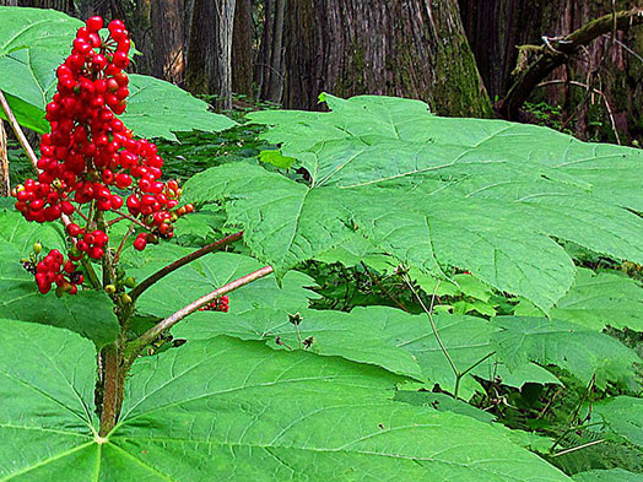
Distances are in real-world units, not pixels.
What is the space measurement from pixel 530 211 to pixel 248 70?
17652 mm

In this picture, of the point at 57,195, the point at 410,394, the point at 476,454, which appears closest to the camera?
the point at 476,454

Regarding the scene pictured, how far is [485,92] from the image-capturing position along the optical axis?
521 centimetres

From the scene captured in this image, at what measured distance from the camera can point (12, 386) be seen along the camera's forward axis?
31.1 inches

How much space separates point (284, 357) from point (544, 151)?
2.17ft

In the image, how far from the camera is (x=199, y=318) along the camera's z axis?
5.80 feet

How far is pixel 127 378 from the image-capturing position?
98 centimetres

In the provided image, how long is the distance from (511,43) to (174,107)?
5411 mm

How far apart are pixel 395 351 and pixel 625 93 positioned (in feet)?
15.3

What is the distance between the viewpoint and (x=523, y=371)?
243 cm

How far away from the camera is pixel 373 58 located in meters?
5.21

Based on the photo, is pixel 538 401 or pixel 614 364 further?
pixel 538 401

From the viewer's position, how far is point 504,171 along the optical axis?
3.97 ft

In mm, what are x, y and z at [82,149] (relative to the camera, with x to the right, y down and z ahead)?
(-319, -124, 972)

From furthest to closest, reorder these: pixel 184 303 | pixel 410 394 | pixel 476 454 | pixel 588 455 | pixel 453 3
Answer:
pixel 453 3
pixel 588 455
pixel 410 394
pixel 184 303
pixel 476 454

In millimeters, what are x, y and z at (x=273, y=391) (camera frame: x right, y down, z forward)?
(-60, 182, 906)

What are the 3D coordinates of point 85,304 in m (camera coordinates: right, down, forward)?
(-0.32, 0.09, 0.98)

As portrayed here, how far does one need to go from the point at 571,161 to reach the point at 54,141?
0.90 m

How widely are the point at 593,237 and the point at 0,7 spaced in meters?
1.10

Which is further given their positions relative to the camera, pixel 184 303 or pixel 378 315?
pixel 378 315

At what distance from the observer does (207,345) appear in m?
1.04

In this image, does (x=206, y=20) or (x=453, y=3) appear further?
(x=206, y=20)

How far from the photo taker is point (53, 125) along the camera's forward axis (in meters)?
1.01
